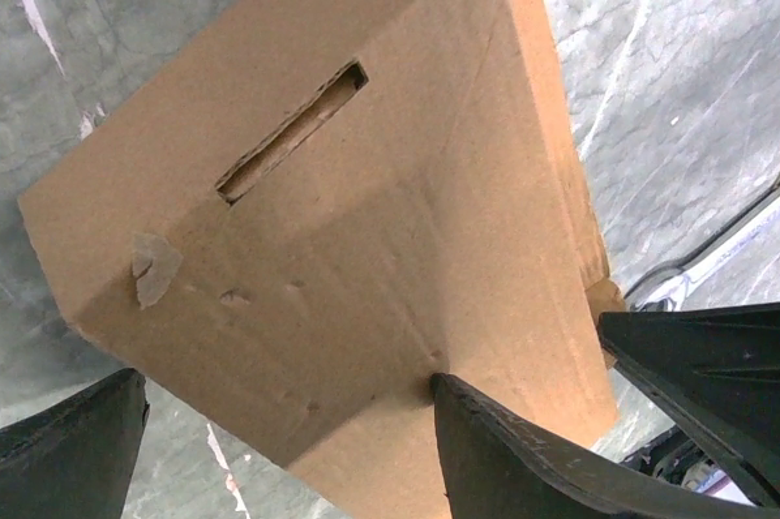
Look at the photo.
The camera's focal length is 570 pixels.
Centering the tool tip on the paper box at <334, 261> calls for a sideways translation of 0.01 meters right.
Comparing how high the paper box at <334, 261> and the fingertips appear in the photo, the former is higher.
